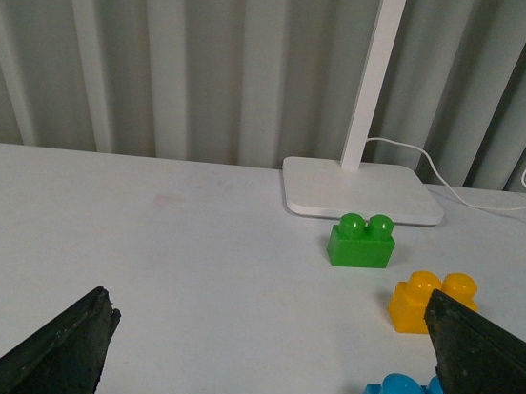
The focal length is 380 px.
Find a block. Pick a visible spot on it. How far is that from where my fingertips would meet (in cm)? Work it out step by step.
Where the fingertips would meet: at (267, 300), depth ≈ 10.2 cm
Block: at (357, 245), depth ≈ 43.4 cm
Forward = object depth − fingertip depth = 43.4 − 10.2 = 33.2 cm
Right of the fingertips ≈ 13.6 cm
Down from the fingertips ≈ -0.2 cm
Straight-line distance = √(forward² + right² + down²) = √(33.2² + 13.6² + (-0.2)²) = 35.9 cm
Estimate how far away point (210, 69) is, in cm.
65.3
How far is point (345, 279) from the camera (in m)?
0.436
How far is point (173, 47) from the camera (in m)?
0.611
